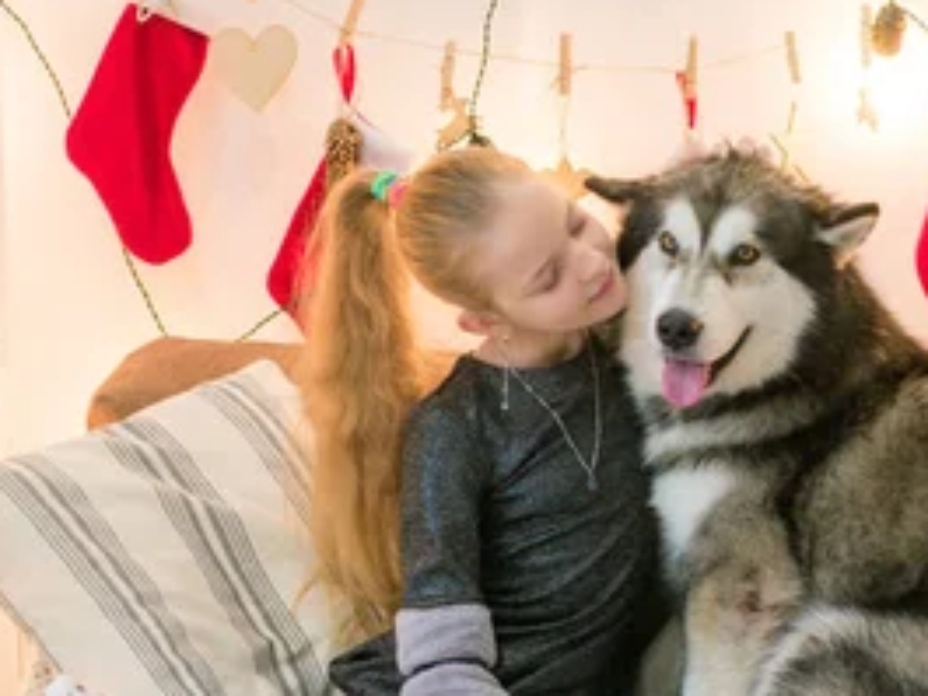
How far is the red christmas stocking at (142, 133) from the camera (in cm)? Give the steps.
Endpoints: (158, 12), (137, 260)
Real size ≈ 36.1 cm
Size in pixels = √((158 − 137)² + (260 − 12)²) = 249 px
Focal length ≈ 2150 px
Depth = focal length × real size ÷ size in pixels = 2150 × 36.1 ÷ 249 = 311.7 cm
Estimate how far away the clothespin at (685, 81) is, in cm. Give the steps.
Endpoints: (689, 38), (690, 137)
Real size ≈ 14.0 cm
Size in pixels = √((690 − 689)² + (137 − 38)²) = 99 px
Depth = focal length × real size ÷ size in pixels = 2150 × 14.0 ÷ 99 = 304.0 cm
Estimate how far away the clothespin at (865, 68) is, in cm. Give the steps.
Endpoints: (861, 6), (867, 129)
Real size ≈ 17.4 cm
Size in pixels = √((867 − 861)² + (129 − 6)²) = 123 px
Depth = focal length × real size ÷ size in pixels = 2150 × 17.4 ÷ 123 = 304.1 cm
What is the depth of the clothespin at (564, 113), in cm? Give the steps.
Endpoints: (563, 32), (574, 193)
Real size ≈ 23.3 cm
Size in pixels = √((574 − 563)² + (193 − 32)²) = 161 px
Depth = focal length × real size ÷ size in pixels = 2150 × 23.3 ÷ 161 = 311.1 cm
